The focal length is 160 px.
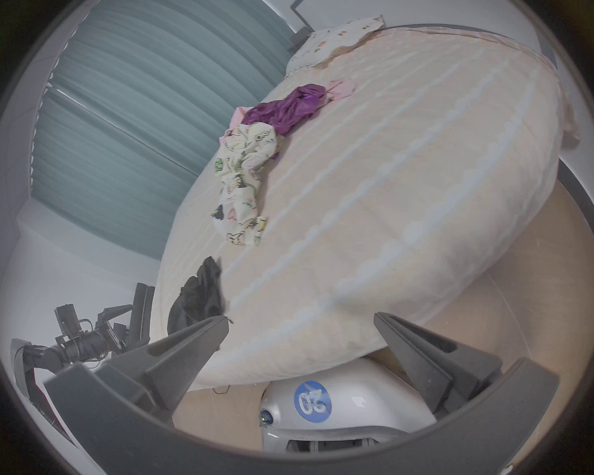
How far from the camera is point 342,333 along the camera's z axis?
5.63 inches

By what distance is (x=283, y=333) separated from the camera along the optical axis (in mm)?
172

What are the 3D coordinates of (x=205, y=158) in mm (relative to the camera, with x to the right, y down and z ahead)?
(-938, -823, 1410)

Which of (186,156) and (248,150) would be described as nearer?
(248,150)

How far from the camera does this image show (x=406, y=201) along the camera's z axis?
0.14 m

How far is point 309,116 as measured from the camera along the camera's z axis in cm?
32.3

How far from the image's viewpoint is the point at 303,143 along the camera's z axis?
0.30 meters

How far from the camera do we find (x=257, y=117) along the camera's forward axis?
13.02 inches

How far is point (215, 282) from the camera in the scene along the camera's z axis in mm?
294

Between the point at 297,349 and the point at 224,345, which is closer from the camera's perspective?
the point at 297,349

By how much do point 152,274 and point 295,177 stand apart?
2765 mm

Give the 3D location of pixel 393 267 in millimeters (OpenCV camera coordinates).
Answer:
(85, 25, 127)

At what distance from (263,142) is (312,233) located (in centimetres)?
24.2

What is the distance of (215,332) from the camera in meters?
0.07

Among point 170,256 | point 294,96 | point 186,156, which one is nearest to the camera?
point 294,96

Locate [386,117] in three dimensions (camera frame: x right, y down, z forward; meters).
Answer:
(0.138, -0.186, 0.190)

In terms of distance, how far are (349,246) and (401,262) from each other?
5.3 centimetres

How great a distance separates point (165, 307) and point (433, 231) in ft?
2.79

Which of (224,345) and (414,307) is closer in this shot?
(414,307)

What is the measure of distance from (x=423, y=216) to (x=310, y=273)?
0.13 meters

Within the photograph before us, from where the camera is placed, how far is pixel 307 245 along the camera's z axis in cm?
19.6

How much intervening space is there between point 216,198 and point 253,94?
132.5cm

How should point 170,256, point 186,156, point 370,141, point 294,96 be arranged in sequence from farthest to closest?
point 186,156 > point 170,256 > point 294,96 > point 370,141
